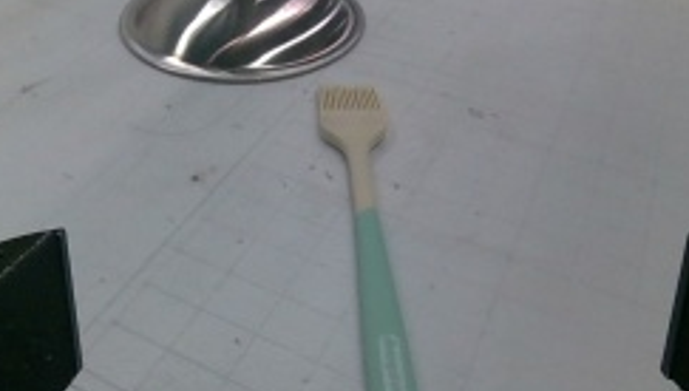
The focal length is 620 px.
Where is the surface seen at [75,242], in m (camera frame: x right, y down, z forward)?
(-0.108, 0.019, 0.239)

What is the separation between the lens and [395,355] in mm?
205

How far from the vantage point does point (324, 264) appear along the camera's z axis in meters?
0.239

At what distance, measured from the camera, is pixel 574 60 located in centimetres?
36.7

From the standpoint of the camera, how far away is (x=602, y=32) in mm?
394

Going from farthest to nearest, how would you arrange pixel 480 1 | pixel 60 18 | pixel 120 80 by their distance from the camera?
pixel 480 1, pixel 60 18, pixel 120 80

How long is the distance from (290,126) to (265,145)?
2.0 centimetres

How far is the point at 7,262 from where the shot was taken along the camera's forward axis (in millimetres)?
77

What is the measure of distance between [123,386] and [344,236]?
10.2 centimetres

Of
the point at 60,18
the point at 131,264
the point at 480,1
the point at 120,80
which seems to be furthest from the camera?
the point at 480,1

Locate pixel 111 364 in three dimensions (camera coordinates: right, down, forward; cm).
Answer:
(-7.8, 5.7, 20.0)

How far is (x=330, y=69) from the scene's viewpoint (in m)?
0.345

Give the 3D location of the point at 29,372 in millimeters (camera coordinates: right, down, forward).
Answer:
(-41, 23, 77)

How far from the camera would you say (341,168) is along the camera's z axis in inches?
11.15

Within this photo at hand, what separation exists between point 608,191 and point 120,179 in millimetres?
217

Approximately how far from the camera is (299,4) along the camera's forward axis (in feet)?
1.267

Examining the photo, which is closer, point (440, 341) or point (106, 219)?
point (440, 341)

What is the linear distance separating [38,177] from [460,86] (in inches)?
8.55

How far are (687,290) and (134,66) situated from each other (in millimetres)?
308

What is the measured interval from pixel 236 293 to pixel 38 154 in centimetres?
12.5

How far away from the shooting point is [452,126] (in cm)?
31.3

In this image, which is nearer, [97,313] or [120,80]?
[97,313]

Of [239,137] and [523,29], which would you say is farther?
[523,29]
